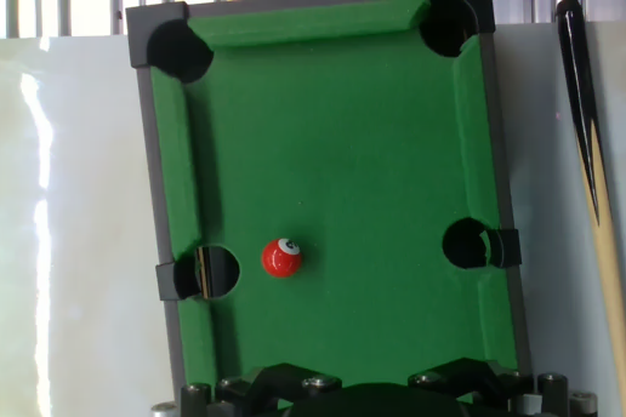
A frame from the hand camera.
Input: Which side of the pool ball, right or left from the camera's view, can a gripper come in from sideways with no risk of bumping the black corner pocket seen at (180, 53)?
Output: right
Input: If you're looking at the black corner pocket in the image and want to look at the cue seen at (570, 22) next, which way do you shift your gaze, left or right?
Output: right
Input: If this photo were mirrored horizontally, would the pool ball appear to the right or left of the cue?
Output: right
